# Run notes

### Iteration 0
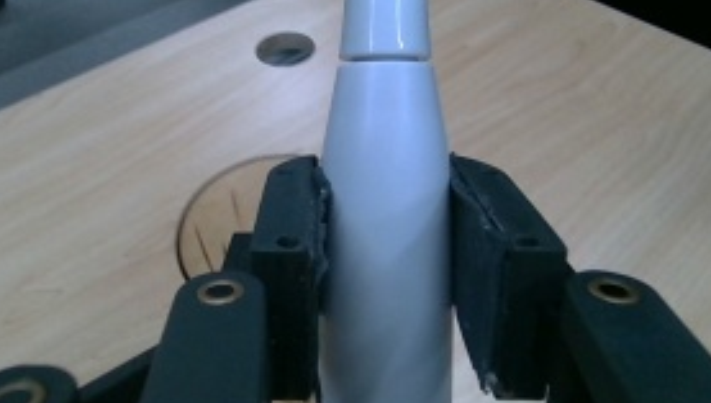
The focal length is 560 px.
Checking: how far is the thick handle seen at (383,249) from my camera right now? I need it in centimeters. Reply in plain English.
Its depth is about 9.2 cm.
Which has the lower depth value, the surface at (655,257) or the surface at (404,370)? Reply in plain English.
Should be the surface at (404,370).
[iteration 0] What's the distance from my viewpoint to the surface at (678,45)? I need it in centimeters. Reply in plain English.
Estimated at 45.4 cm.
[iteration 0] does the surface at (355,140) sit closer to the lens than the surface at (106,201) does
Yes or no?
Yes

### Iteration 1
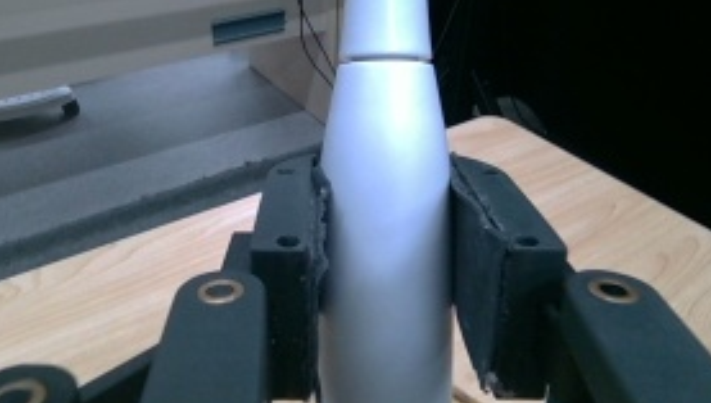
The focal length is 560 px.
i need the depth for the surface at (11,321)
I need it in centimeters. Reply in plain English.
It's about 36.5 cm away.
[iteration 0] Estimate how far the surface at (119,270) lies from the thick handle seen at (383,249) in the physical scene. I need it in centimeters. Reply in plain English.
That's roughly 26.6 cm.
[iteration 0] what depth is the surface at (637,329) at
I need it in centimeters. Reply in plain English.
Maybe 6.6 cm.
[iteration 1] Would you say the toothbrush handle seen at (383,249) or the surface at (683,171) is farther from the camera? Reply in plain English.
The surface at (683,171) is more distant.
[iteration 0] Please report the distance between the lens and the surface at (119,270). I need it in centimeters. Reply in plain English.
Somewhere near 31.5 cm.
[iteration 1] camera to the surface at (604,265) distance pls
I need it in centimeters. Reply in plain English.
44.3 cm, roughly.
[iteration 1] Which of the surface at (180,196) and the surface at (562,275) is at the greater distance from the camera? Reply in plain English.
It's the surface at (180,196).
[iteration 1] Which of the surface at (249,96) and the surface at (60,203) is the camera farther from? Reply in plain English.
I think the surface at (249,96).
